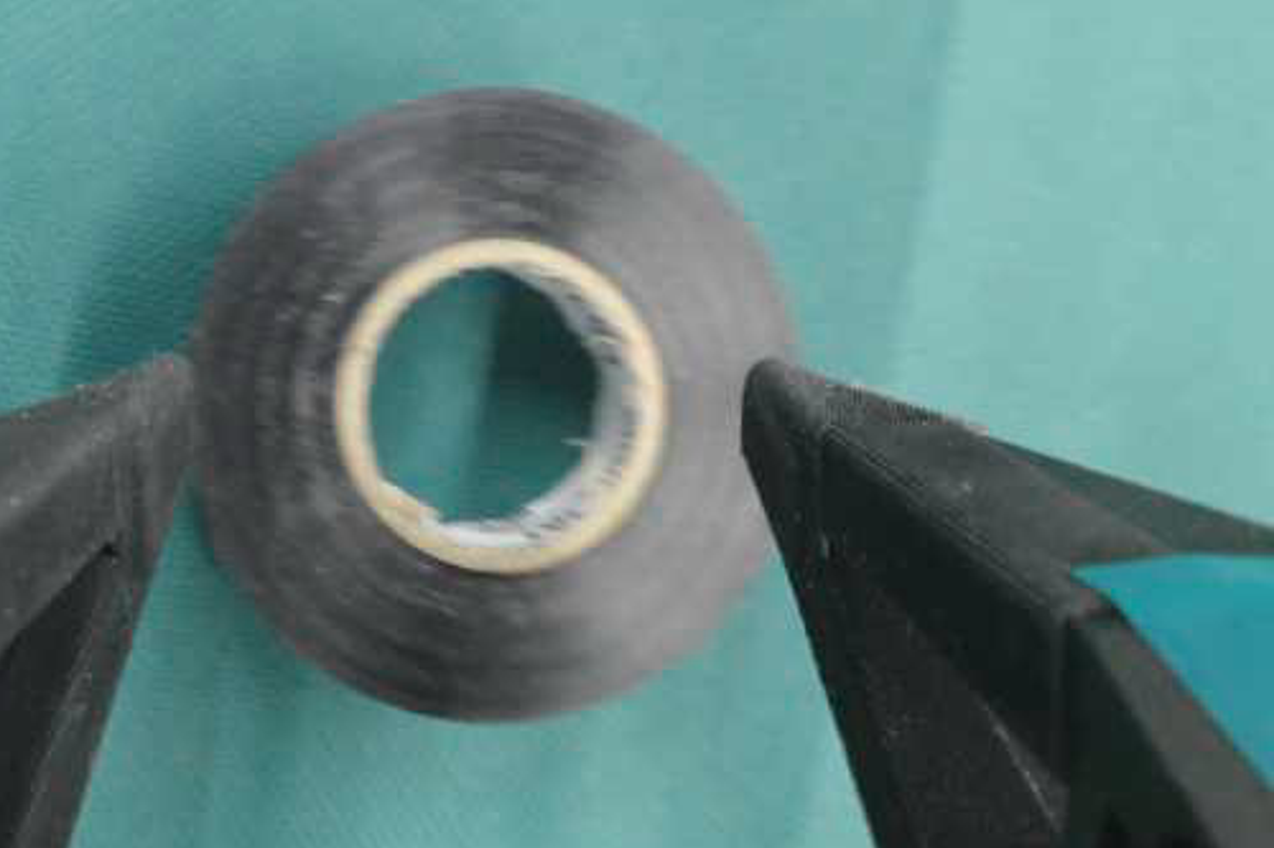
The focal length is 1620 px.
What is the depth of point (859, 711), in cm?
13.4
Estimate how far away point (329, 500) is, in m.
0.179
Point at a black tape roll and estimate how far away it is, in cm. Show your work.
Position in the image: (444, 176)
Edges: (493, 90), (493, 716)
Span in the image = 716 − 90 = 626 px
Actual span ≈ 7.1 cm
Distance from the camera = focal length × actual span / span in the image = 1620 × 7.1 / 626 = 18.4 cm
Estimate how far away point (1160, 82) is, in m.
0.215
